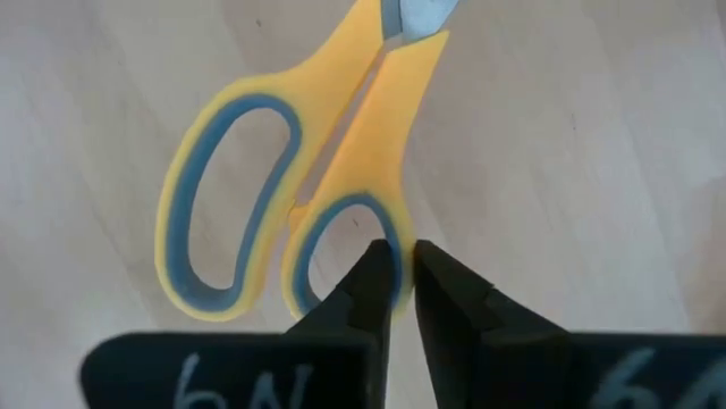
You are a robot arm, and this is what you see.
the point at 591,144 observed depth: 0.159 m
distance between the point at 484,193 and the point at 272,219: 0.102 m
the point at 254,161 camera range: 0.159 m
Euclidean distance the point at 600,198 to the point at 591,144: 0.024 m
camera range to the point at 600,198: 0.163 m
the point at 484,193 distance from viewpoint: 0.162 m
the point at 589,322 observed depth: 0.171 m
lens-to-point at 272,219 distance: 0.097 m
